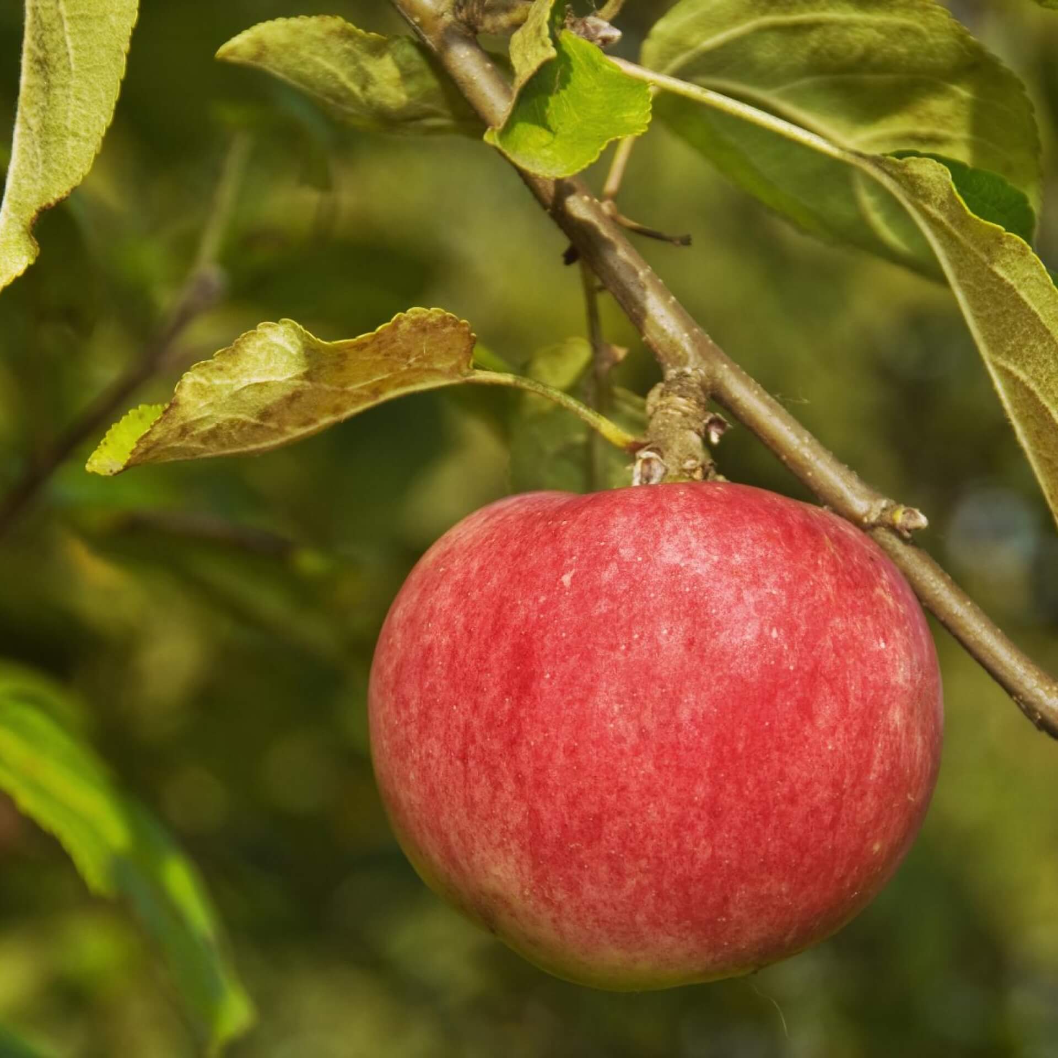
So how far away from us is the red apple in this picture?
10.5 inches
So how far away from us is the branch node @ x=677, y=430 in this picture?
11.6 inches
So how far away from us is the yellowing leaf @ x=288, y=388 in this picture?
10.8 inches
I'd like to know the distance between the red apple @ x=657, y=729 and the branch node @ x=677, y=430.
2.0 inches
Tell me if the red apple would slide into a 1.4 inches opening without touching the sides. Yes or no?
no
